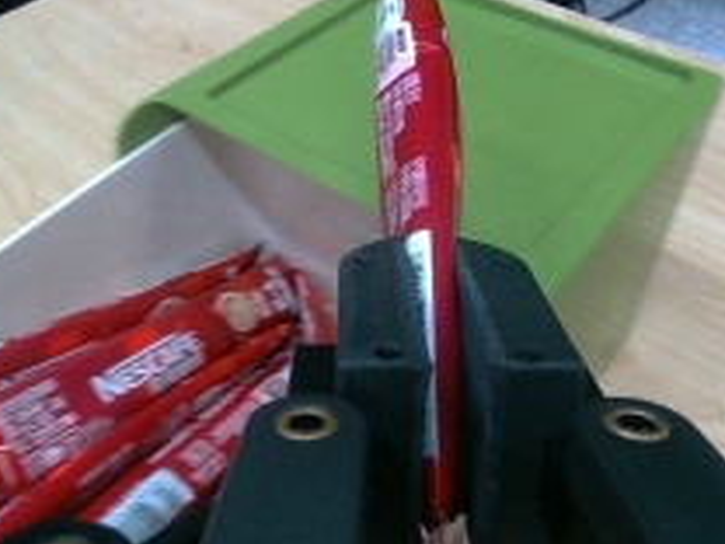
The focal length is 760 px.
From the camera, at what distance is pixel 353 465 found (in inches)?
2.59

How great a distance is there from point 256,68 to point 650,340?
203 mm

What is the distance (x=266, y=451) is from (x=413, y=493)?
19 mm

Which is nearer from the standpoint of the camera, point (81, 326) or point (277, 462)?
point (277, 462)

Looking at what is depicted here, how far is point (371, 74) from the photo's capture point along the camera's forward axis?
252 millimetres

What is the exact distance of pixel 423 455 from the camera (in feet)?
0.28

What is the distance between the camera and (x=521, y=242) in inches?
7.63

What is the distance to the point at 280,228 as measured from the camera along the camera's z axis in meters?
0.29

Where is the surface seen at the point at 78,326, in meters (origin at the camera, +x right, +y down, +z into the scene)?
(-0.089, 0.017, 0.235)

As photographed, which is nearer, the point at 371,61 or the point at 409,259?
the point at 409,259

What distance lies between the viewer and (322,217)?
0.27 metres

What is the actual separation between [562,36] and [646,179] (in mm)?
85

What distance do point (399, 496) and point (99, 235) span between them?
0.608ft

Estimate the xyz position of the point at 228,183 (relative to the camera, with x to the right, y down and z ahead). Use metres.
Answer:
(-0.049, -0.032, 0.275)

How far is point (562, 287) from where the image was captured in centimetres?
18.4

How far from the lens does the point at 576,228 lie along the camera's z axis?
0.20 m

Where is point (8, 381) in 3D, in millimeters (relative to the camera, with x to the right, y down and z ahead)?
(-102, 32, 215)

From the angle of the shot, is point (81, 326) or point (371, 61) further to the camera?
point (371, 61)

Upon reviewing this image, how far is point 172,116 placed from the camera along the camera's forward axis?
244mm

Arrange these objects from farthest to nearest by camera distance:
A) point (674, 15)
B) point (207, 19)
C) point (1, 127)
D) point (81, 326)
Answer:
point (674, 15) → point (207, 19) → point (1, 127) → point (81, 326)

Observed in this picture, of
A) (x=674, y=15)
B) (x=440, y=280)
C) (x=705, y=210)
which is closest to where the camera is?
(x=440, y=280)

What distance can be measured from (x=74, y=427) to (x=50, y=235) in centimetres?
5.9

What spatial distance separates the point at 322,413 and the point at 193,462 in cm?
14.2
